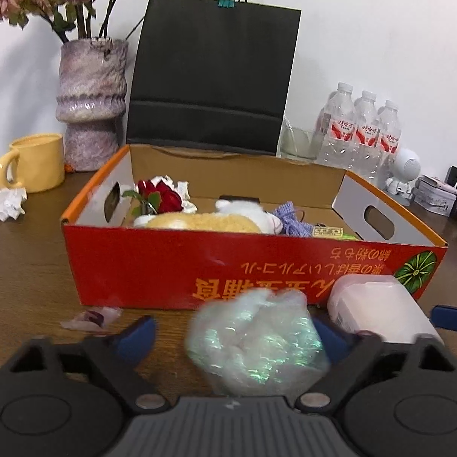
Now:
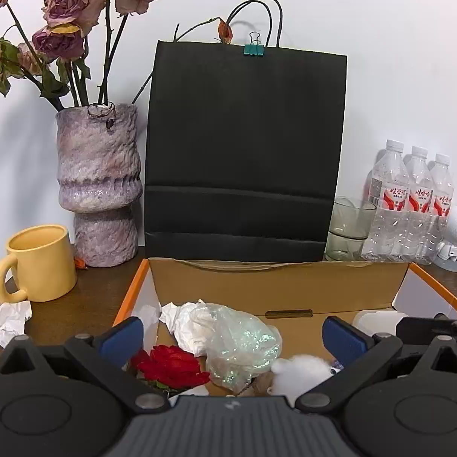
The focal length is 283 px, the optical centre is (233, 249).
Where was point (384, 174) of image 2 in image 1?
[333, 109]
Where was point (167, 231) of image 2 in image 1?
[145, 137]
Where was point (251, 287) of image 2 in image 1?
[209, 172]
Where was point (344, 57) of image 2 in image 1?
[299, 11]
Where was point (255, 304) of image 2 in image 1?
[211, 187]
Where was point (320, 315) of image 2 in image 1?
[267, 203]
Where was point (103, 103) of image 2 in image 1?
[103, 37]
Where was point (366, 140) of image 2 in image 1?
[320, 82]
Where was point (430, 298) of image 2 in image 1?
[361, 196]
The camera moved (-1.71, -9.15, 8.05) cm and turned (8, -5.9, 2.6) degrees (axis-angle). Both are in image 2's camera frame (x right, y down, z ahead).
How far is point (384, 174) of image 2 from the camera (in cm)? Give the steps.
Same point in image 1: (333, 109)
Lens distortion: too large to triangulate
Depth by eye ≈ 42.0 cm
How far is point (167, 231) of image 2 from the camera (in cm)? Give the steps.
Same point in image 1: (145, 137)
Lens distortion: too large to triangulate
Depth by eye ≈ 37.3 cm
